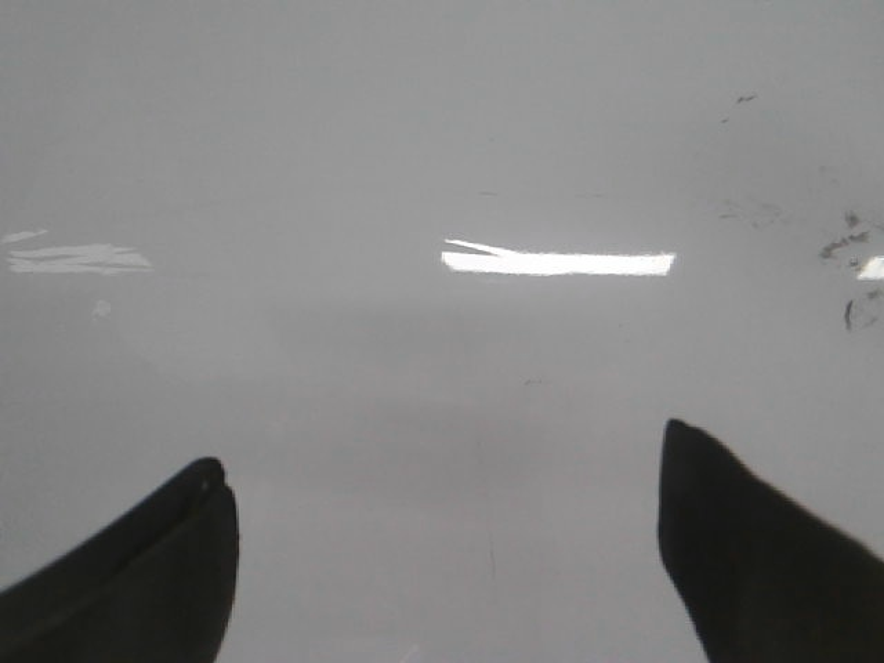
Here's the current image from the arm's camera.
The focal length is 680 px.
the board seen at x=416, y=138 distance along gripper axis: 0.271 m
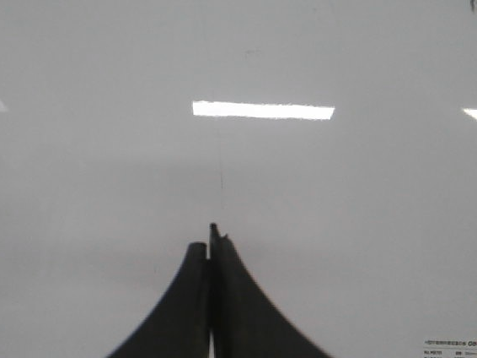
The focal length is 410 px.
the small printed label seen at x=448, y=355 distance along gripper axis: 0.131 m
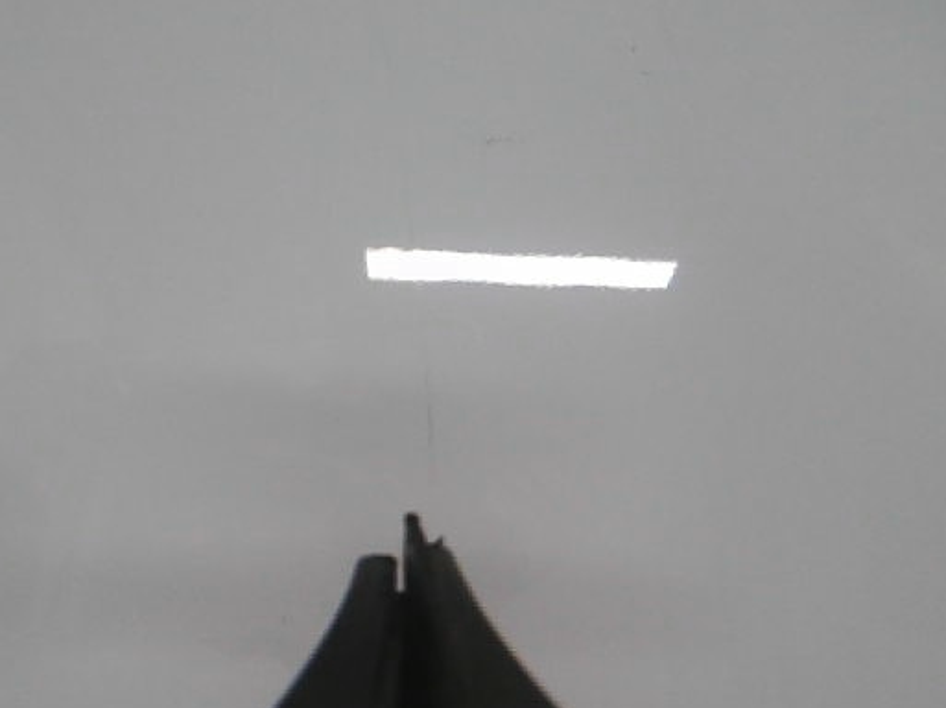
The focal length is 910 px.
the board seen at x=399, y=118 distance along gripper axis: 0.220 m
